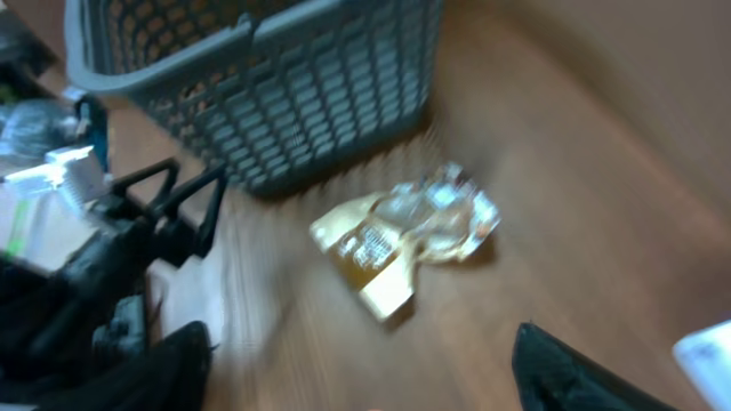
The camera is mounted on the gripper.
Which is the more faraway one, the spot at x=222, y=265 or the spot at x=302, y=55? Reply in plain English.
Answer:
Comparing how far the spot at x=222, y=265 and the spot at x=302, y=55 are from the camera, the farther is the spot at x=222, y=265.
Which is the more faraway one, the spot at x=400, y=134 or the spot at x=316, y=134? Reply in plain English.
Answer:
Comparing how far the spot at x=400, y=134 and the spot at x=316, y=134 are from the camera, the farther is the spot at x=400, y=134.
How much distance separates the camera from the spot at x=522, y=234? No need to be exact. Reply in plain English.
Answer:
The spot at x=522, y=234 is at a depth of 19 inches.
